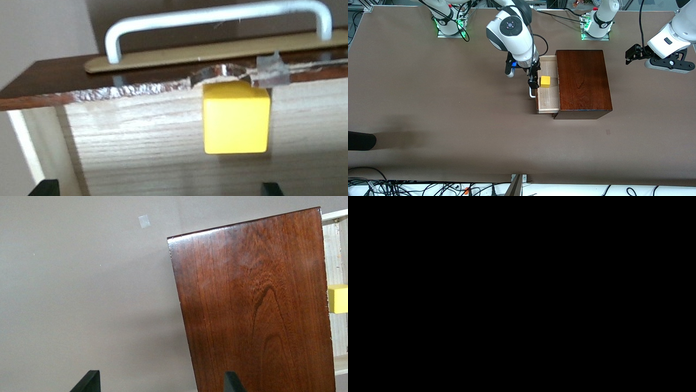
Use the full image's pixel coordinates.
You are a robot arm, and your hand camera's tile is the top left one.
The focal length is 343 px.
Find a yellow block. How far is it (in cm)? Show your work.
Pixel: (236, 117)
Edge pixels: (202, 116), (269, 116)
Size in the image = 269 - 202 = 67 px
Physical size ≈ 5.1 cm
Depth = focal length * physical size / size in the image = 343 * 5.1 / 67 = 26.1 cm
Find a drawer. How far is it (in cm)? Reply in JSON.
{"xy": [157, 157], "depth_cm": 33.1}
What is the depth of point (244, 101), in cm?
25.3
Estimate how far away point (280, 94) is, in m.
0.302
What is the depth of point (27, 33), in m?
0.408
